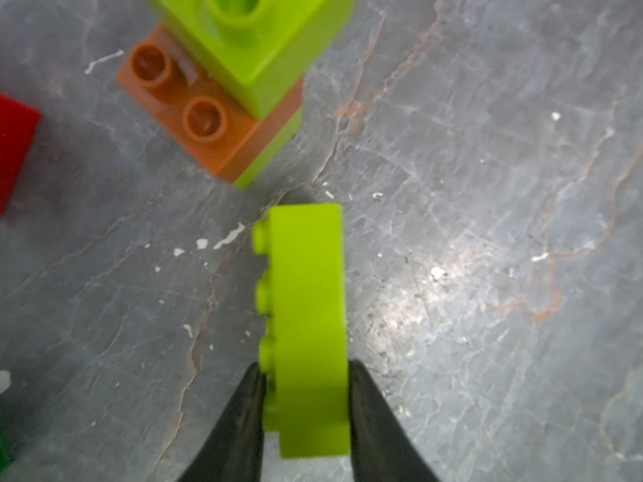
Right now, the lime brick at x=304, y=314 is 3.0 cm from the gripper tips.
